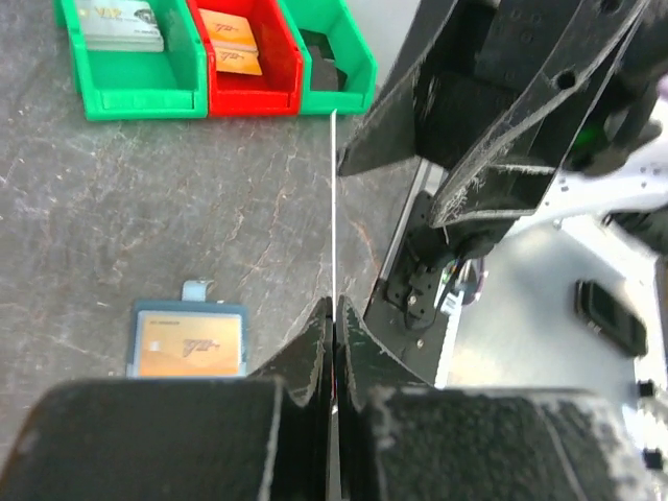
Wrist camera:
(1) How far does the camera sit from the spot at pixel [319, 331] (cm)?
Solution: 10.6
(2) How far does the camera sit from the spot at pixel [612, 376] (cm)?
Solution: 66.5
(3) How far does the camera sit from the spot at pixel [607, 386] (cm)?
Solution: 64.9
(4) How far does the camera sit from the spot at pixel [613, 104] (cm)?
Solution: 27.2
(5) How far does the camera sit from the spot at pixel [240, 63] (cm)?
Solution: 52.5
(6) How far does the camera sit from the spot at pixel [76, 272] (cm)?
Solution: 36.2
